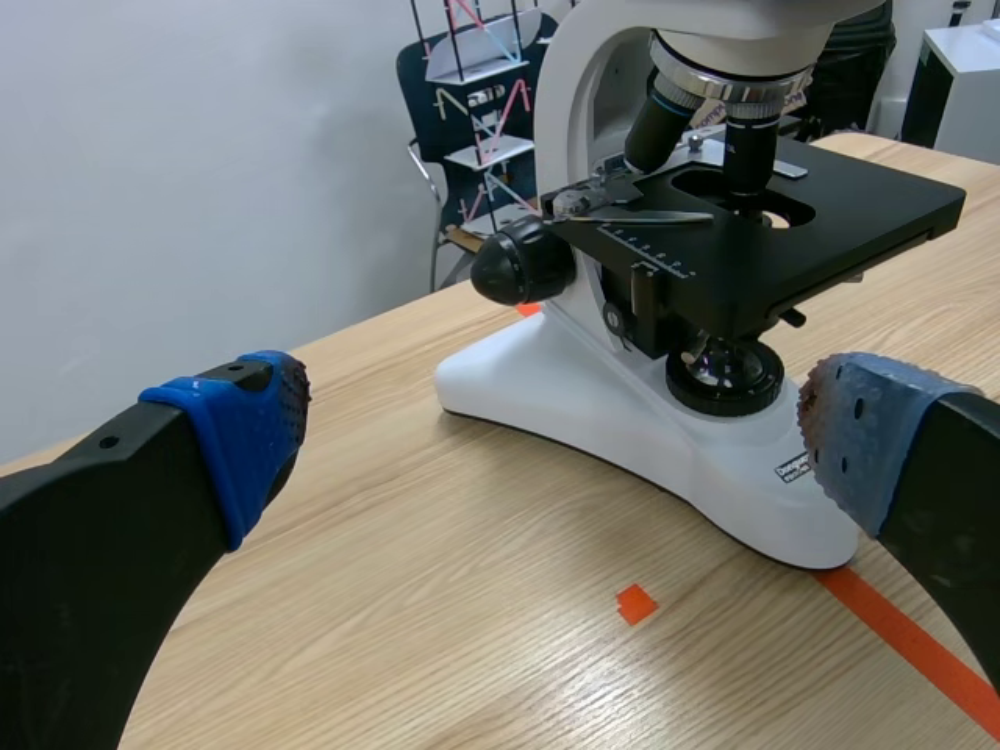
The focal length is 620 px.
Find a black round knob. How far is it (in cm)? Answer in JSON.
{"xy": [525, 264], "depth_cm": 37.0}
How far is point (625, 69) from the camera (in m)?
0.315
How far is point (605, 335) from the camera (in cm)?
39.0
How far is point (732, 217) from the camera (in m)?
0.272
